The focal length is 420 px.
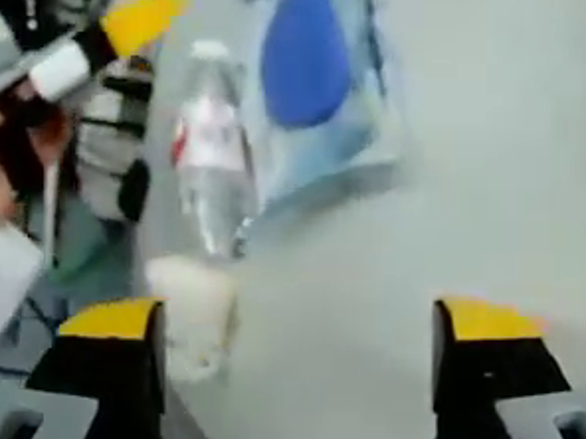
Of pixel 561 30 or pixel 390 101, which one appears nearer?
pixel 561 30

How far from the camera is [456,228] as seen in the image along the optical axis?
0.16 metres

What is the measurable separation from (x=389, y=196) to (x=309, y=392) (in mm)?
123

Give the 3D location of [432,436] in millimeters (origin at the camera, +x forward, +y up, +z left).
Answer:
(156, -96, -57)

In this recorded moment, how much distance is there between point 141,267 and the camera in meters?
0.57

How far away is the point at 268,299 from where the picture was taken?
27.2 cm

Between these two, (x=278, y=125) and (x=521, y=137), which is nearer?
(x=521, y=137)

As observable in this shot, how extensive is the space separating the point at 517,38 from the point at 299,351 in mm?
196

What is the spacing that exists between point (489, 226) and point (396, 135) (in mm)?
60

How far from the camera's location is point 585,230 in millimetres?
111

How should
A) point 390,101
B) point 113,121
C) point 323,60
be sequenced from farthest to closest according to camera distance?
point 113,121
point 323,60
point 390,101

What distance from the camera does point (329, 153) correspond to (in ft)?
0.71

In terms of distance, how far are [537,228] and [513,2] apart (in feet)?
0.28

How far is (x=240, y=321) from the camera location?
11.99 inches

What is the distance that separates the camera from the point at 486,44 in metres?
0.14

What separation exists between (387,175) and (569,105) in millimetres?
91

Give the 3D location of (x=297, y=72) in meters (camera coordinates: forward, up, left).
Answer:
(0.244, 0.089, -0.003)

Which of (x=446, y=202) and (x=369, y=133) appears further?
(x=369, y=133)

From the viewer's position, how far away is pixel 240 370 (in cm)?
30.1

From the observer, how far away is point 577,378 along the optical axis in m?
0.11

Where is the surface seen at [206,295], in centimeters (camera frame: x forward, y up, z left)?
(28.4, -5.4, 5.8)

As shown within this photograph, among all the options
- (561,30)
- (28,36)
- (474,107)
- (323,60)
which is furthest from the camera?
(28,36)
